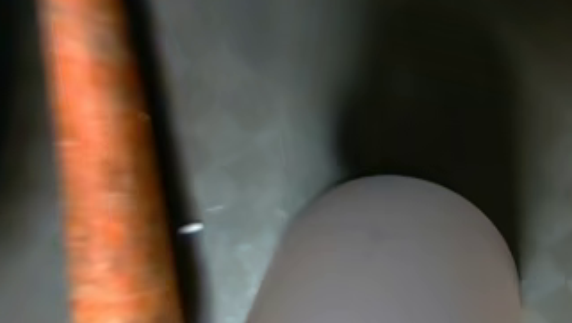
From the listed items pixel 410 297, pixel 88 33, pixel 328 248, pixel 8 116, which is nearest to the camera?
pixel 410 297

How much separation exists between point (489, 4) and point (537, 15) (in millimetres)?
13

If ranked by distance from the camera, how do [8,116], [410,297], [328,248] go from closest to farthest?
[410,297], [328,248], [8,116]

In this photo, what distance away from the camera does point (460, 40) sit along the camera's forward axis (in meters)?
0.15

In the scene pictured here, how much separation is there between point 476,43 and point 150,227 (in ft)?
0.33

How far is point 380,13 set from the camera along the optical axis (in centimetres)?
15.6

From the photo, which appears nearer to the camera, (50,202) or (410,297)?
(410,297)

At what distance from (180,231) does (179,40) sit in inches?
2.20

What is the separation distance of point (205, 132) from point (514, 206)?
9.1 cm

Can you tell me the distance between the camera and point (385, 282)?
0.11 metres

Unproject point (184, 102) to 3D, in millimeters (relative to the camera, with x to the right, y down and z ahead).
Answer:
(-28, -17, 174)

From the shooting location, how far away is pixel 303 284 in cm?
11.9

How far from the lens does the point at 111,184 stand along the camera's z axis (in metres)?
0.16

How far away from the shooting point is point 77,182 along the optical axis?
0.16 metres

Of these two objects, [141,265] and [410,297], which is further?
[141,265]

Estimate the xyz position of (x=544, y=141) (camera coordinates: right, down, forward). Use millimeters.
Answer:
(71, -6, 151)

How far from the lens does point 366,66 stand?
0.16 meters

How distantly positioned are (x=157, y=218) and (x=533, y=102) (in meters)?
0.11

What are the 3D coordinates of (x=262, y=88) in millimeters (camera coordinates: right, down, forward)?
(-6, -20, 168)

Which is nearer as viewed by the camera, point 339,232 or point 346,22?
point 339,232

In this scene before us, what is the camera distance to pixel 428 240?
128mm

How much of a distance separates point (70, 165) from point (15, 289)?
66 mm

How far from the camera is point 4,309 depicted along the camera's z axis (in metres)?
0.20
